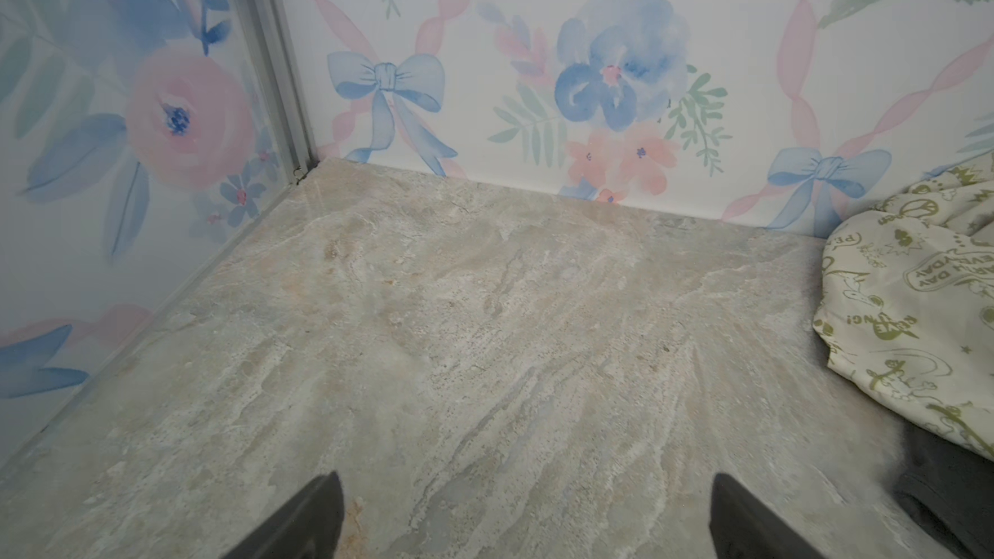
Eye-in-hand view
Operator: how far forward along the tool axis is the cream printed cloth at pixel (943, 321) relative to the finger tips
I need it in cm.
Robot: 21.0 cm
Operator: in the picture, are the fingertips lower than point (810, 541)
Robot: no
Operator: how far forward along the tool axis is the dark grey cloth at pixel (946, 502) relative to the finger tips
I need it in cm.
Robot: 10.1 cm
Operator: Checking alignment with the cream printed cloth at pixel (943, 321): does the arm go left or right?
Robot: right
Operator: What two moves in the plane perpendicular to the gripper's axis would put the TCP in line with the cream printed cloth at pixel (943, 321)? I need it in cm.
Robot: right 36.5 cm; down 8.9 cm
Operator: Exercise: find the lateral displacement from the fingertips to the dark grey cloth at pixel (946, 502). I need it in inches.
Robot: right 11.3 in
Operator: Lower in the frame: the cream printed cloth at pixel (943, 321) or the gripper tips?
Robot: the gripper tips
